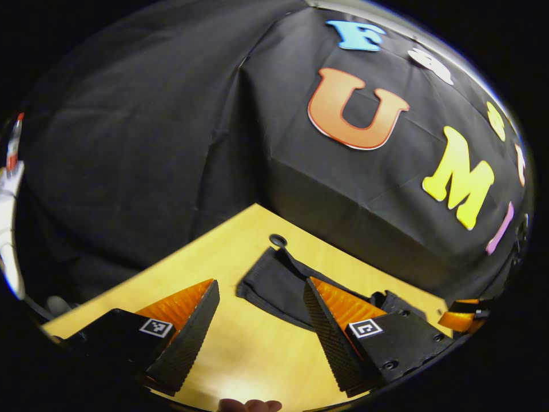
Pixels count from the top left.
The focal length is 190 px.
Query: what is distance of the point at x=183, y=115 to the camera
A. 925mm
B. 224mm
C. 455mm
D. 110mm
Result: C
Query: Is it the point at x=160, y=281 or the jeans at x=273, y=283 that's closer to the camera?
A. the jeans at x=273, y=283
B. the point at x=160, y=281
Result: B
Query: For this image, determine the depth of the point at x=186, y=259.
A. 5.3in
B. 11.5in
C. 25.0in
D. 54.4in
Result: B
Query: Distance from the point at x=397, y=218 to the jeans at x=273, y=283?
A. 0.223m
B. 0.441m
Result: B
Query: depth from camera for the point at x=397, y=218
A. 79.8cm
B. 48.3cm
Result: B
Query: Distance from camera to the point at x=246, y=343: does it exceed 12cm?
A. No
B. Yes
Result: B
